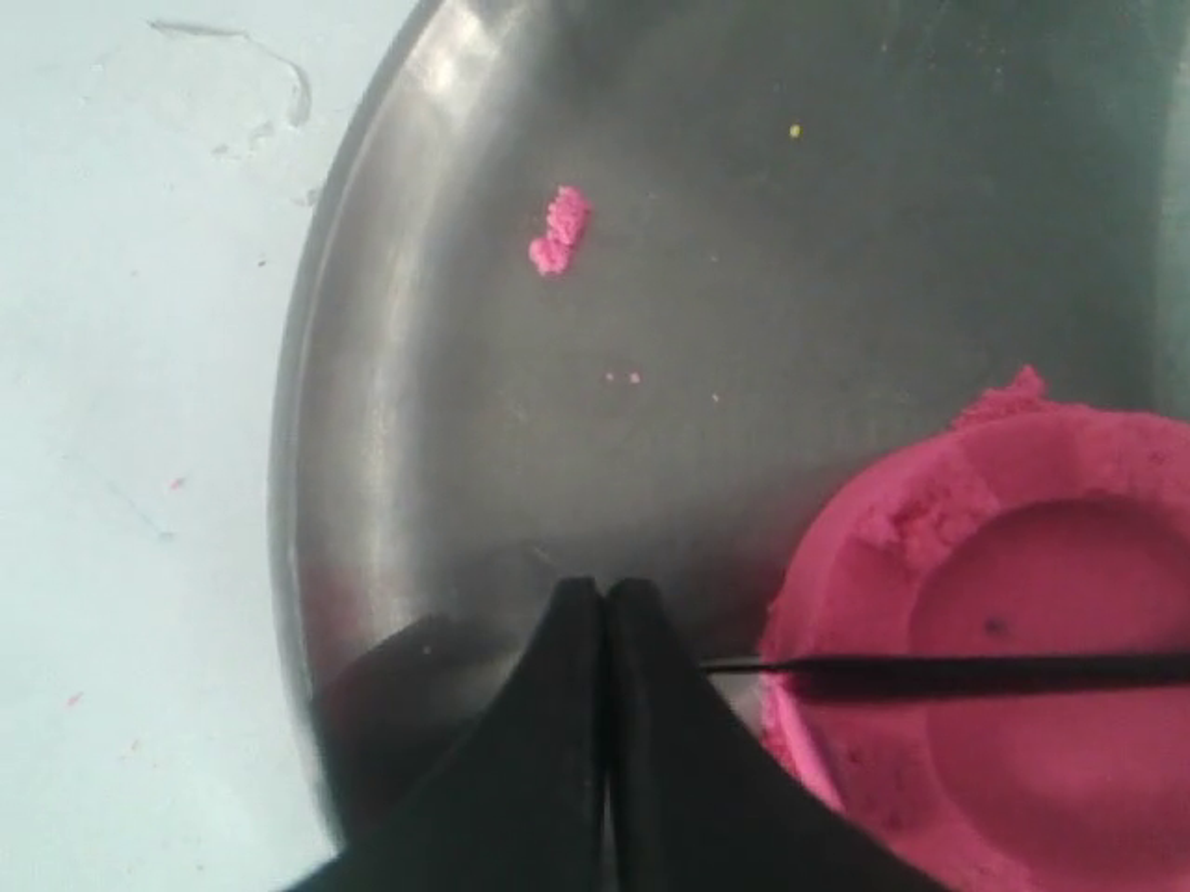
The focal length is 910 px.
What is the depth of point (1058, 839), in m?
0.110
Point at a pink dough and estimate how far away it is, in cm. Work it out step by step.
Pixel: (551, 251)
Opposite edges: (541, 272), (580, 192)
Size in the image = √((580 - 541)² + (272 - 192)²) = 89 px
True size ≈ 1.6 cm
Depth = focal length · true size / size in the image = 910 · 1.6 / 89 = 16.4 cm
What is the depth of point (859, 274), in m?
0.150
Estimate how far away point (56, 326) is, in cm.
16.1
